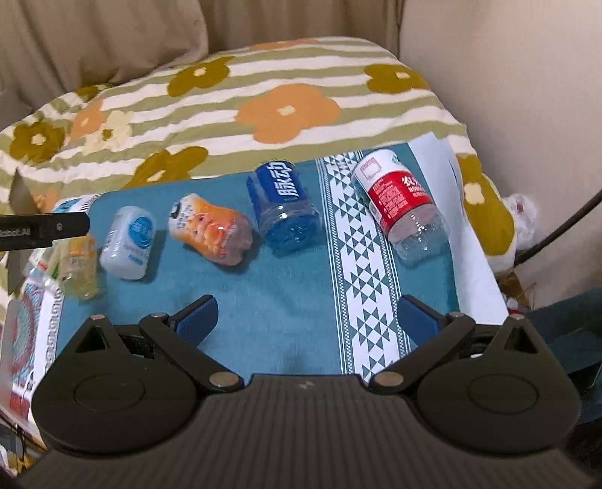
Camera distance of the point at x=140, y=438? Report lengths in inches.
1.3 in
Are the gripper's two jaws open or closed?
Open
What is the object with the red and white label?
A plastic bottle
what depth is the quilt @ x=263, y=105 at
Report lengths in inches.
30.0 in
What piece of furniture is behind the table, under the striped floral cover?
A bed
